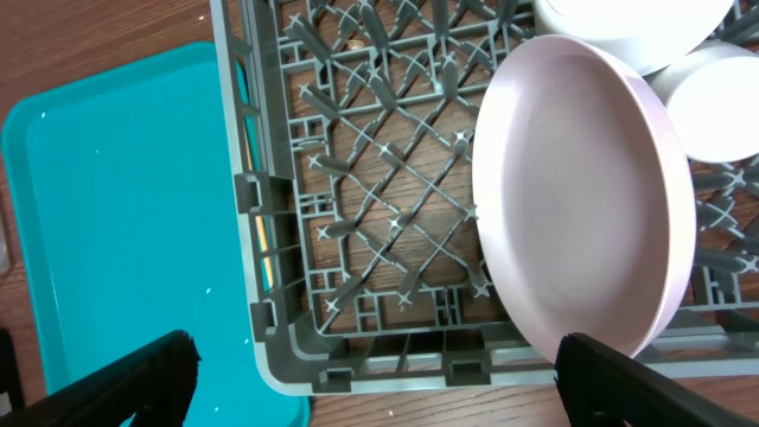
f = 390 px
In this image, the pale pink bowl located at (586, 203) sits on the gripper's right.
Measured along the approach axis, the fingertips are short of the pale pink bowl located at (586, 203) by 12.7 centimetres.
